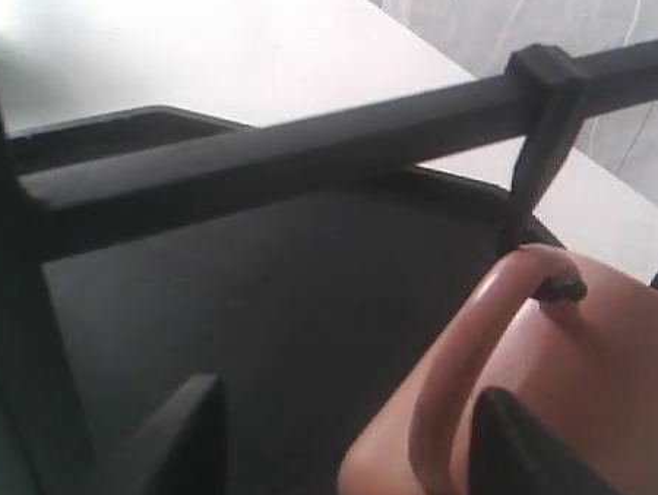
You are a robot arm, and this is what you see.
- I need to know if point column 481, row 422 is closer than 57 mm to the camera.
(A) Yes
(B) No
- (B)
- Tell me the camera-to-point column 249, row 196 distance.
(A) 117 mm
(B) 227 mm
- (A)
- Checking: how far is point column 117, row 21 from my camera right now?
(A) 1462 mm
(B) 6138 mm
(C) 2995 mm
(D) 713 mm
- (D)
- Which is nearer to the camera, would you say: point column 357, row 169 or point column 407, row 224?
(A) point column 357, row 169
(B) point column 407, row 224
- (A)
